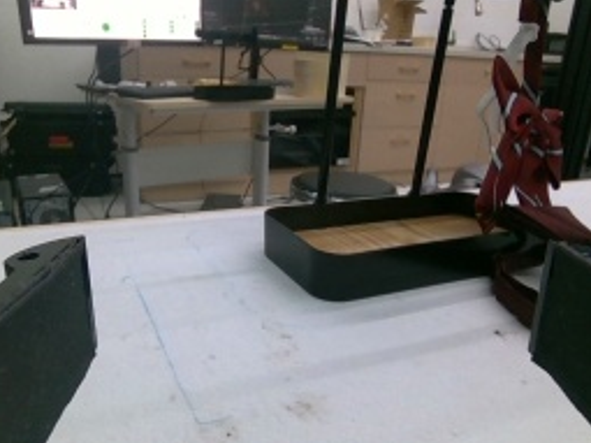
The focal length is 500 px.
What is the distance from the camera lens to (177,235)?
0.38 meters

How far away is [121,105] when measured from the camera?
1486mm

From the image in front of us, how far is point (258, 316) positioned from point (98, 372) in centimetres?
8.9

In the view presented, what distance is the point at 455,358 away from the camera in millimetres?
246

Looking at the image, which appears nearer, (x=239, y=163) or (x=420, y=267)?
(x=420, y=267)

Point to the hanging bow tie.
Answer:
[520, 147]

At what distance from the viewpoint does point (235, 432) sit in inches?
7.30

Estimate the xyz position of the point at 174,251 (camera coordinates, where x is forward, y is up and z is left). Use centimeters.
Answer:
(35.2, -2.2, 8.6)

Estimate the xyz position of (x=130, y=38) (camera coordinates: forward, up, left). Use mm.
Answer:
(1623, 600, 541)

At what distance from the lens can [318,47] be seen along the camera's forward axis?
1.99 m

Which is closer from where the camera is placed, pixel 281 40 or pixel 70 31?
pixel 70 31

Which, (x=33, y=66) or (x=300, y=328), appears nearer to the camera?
(x=300, y=328)

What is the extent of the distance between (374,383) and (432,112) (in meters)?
0.25

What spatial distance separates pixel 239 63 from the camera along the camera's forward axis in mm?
2299

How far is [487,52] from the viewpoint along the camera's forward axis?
10.660ft

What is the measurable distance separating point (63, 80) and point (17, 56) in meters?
0.26

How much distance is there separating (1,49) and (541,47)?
295.8 centimetres

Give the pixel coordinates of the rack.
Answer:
(374,247)

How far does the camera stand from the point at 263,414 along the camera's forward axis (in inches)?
7.75
